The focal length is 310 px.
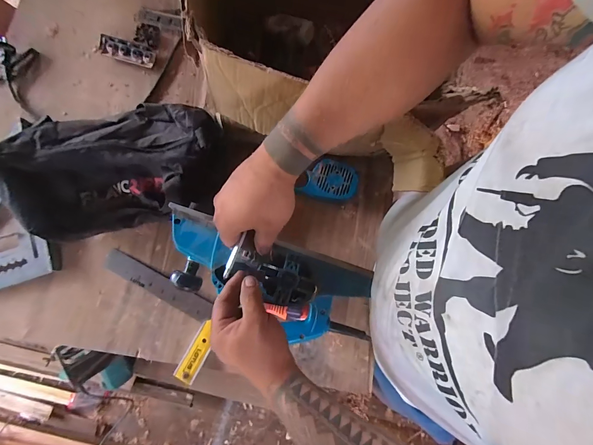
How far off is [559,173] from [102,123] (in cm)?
65.4

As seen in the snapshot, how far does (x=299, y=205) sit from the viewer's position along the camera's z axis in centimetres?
61.6

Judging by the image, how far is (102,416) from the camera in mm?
1288

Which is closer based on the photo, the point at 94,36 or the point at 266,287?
the point at 266,287

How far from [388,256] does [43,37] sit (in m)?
0.821

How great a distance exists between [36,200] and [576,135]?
26.51 inches

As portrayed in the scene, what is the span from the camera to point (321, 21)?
666 mm

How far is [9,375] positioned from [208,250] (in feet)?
4.694

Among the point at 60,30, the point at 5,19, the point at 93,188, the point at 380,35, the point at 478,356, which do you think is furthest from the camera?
the point at 5,19

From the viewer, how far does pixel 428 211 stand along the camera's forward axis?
1.134 feet

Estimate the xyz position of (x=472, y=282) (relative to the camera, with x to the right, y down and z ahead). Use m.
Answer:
(0.145, 0.049, 0.252)

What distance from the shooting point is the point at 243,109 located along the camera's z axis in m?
0.447

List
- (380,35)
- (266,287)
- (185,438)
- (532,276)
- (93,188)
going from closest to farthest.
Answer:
(532,276), (380,35), (266,287), (93,188), (185,438)

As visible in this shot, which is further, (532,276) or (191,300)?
(191,300)

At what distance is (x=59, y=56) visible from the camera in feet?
2.123

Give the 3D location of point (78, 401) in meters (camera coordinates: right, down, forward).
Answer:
(-0.900, 0.736, 1.266)

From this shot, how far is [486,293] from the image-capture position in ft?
0.790

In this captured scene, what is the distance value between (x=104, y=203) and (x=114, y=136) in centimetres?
12.2

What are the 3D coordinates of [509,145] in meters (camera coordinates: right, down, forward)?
(0.148, -0.053, 0.212)

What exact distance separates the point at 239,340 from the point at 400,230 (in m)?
0.235

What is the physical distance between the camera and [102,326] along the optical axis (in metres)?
0.557

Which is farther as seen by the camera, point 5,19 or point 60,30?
point 5,19

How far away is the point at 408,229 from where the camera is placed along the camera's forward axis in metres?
0.368
